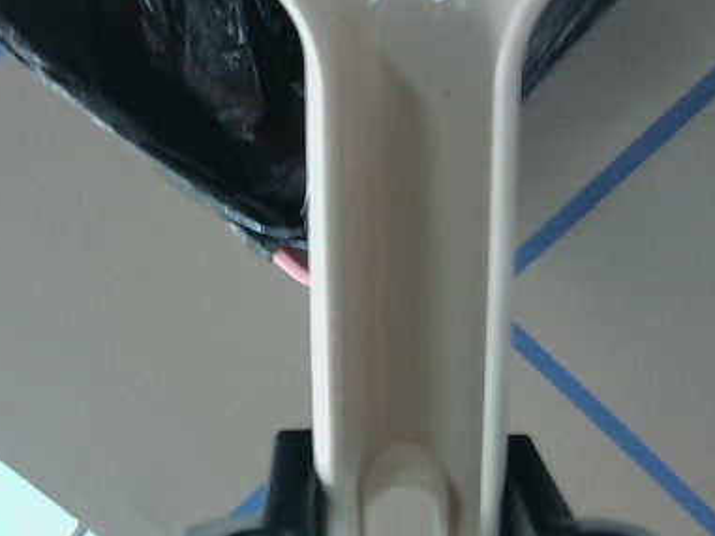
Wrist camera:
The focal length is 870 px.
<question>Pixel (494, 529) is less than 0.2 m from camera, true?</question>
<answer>Yes.</answer>
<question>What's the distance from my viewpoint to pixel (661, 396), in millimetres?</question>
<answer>About 412 mm.</answer>
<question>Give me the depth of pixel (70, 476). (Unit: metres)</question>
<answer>About 0.437 m.</answer>
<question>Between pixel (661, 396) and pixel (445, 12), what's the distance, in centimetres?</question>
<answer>About 32.3 cm.</answer>
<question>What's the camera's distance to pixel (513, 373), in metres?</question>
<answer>About 0.412 m.</answer>
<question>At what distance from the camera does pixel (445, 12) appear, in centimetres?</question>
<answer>About 13.3 cm.</answer>
